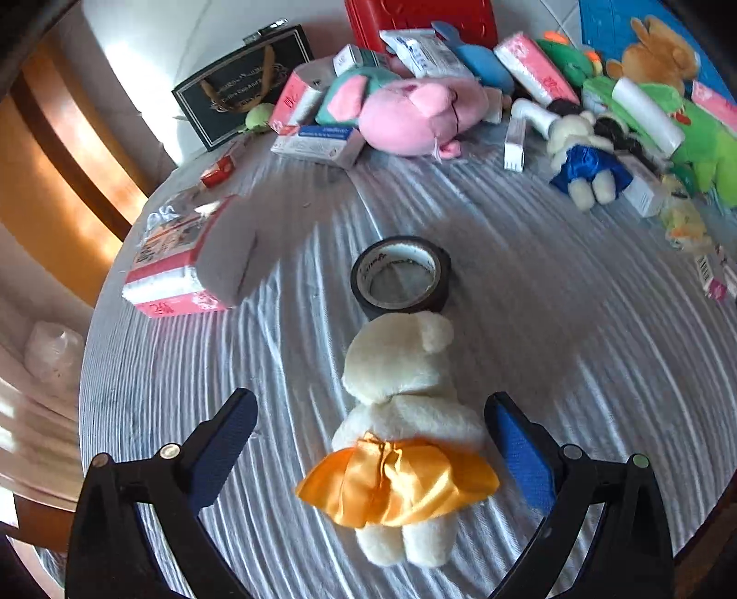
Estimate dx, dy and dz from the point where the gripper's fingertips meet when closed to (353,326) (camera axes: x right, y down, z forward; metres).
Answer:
(-0.008, -0.026, 0.036)

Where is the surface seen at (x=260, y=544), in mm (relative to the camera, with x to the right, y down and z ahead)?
(-61, 132, 111)

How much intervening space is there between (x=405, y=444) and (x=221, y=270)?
0.174m

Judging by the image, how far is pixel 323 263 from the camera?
19.8cm

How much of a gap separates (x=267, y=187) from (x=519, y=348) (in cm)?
29.3

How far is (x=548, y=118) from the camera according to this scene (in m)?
0.194

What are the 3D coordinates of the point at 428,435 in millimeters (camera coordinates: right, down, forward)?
(22, 45, 94)

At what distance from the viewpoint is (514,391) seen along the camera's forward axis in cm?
12.4

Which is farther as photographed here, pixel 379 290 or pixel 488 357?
pixel 379 290

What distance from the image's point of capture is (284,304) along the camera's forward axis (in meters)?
0.189

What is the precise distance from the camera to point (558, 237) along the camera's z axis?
6.25 inches

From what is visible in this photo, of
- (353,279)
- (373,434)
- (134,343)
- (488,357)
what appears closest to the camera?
(373,434)

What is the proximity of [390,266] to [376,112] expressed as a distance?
0.149 metres

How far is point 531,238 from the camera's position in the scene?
6.47 inches

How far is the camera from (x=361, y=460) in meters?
0.099

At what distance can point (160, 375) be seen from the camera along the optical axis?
0.627ft

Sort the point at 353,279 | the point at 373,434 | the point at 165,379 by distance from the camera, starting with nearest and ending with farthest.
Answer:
1. the point at 373,434
2. the point at 353,279
3. the point at 165,379

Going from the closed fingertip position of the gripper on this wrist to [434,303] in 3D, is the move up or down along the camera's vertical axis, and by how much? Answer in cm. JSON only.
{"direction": "up", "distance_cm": 3.9}

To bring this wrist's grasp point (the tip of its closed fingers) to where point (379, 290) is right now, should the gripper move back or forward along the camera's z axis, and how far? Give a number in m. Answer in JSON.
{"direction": "forward", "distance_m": 0.042}

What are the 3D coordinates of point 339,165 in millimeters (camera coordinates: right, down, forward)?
(-27, -141, 245)

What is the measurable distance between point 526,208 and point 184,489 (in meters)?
0.246

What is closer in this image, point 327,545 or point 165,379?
point 327,545

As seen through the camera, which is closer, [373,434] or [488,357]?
[373,434]

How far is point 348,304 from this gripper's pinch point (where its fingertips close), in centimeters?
6.1

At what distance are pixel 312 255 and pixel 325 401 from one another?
0.357 feet

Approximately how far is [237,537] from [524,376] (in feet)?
0.616

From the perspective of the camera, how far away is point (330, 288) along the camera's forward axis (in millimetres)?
185
